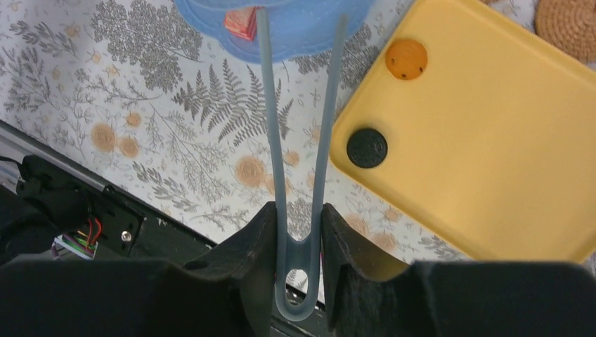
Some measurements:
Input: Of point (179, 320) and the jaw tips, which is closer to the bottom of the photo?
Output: Point (179, 320) is nearer the bottom of the photo than the jaw tips.
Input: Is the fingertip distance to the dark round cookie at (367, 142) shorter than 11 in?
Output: Yes.
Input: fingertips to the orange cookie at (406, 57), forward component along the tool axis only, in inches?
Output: 8.6 in.
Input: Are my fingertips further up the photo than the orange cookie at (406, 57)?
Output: No.
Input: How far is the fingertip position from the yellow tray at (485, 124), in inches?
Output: About 10.9 in from the yellow tray.
